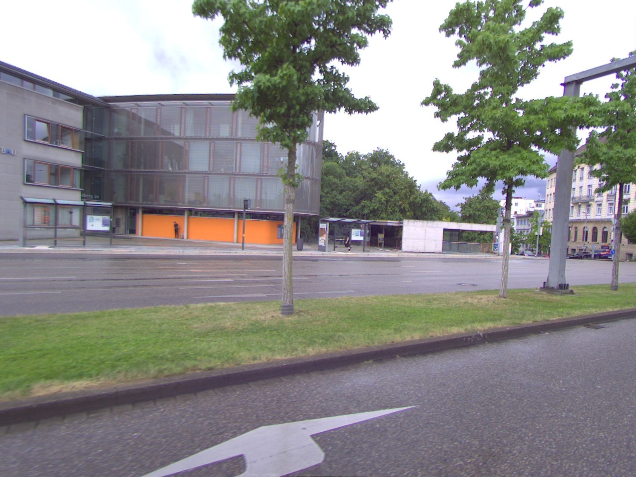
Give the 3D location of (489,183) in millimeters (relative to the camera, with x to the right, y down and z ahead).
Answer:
(4592, -1431, 10423)

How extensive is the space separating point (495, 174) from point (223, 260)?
15.5 m

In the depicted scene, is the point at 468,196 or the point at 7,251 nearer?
the point at 7,251

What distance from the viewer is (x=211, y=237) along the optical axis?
131 feet

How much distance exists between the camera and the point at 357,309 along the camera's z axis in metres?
7.58

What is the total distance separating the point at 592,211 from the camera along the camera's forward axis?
226ft

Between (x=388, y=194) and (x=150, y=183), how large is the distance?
2831 centimetres

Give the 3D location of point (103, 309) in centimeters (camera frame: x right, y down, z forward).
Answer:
(-393, 126, 724)

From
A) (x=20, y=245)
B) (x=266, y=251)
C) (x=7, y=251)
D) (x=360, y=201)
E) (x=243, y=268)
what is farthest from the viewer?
(x=360, y=201)

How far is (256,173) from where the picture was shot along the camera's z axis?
122ft

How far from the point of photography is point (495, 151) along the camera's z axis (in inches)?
367

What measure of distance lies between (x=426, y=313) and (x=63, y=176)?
1477 inches

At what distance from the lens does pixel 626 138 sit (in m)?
11.3

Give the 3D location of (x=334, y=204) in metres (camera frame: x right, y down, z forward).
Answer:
(2.11, -4.15, 49.74)

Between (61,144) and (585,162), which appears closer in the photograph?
(585,162)

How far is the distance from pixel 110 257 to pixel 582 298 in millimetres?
20238

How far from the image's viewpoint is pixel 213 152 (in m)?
37.8

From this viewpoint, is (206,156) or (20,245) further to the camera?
(206,156)

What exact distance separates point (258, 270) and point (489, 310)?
11.3 m

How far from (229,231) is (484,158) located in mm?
33060

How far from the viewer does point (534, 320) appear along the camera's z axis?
6774 millimetres

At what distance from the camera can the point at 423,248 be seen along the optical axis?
39224 millimetres

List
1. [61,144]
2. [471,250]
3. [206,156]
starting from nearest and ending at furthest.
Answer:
[61,144] < [206,156] < [471,250]
